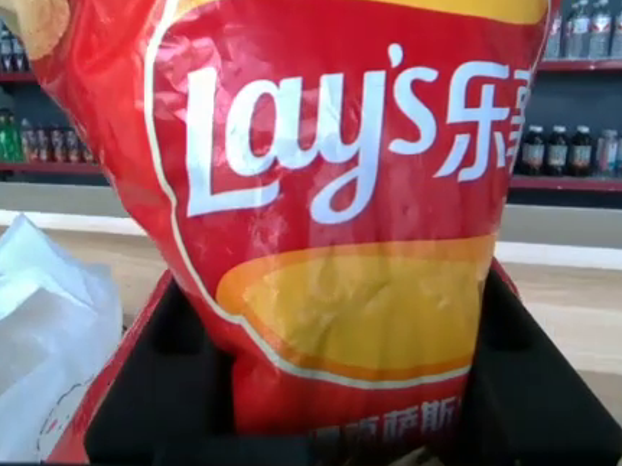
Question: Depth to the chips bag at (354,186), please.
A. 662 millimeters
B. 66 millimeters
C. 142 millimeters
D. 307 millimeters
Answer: B

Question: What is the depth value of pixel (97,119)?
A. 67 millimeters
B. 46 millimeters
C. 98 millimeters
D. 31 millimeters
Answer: A

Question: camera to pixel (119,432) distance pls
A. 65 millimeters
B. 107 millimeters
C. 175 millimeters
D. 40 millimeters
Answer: A

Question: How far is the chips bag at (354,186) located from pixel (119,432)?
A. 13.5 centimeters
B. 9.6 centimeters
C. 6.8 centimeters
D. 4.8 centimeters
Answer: D

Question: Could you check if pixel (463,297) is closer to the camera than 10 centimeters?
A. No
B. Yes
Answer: B

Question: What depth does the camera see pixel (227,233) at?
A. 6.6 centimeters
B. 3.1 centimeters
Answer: A

